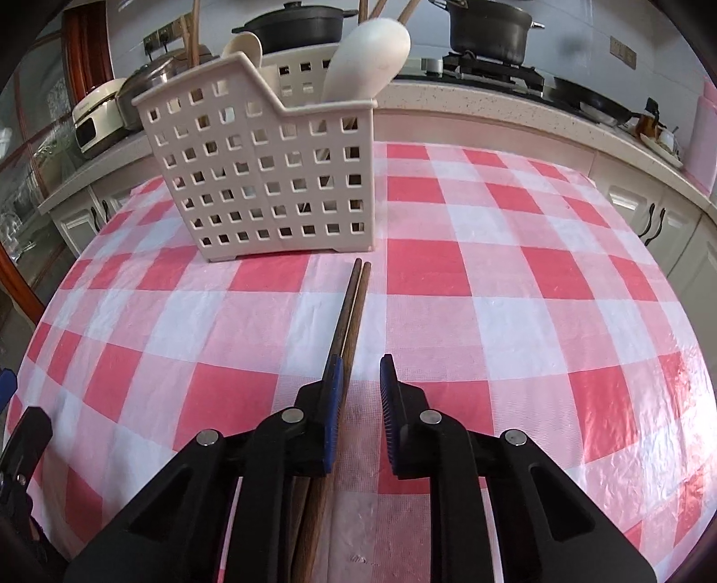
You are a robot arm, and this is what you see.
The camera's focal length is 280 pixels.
(1) What depth would a depth sensor at the camera report for the point at (394,92)? (Unit: millimetres)
Solution: 298
(2) Could you tell me how far apart the point at (156,295) and the point at (394,92) really are? (Unit: millimetres)
Solution: 368
(3) What depth would a depth sensor at the camera report for the point at (244,367)? (Unit: millimetres)
Solution: 146
(4) What distance is there between the point at (529,429) and the point at (244,367)? (Unit: millimetres)
Solution: 160
(5) Please report the distance between the lens and the point at (529,429). (Unit: millimetres)
Solution: 112
(6) Which is further into the scene, the point at (390,531) or the point at (207,307)?
Solution: point at (207,307)
(7) what is distance of the point at (156,295) to the camera
(Unit: millimetres)
Solution: 188
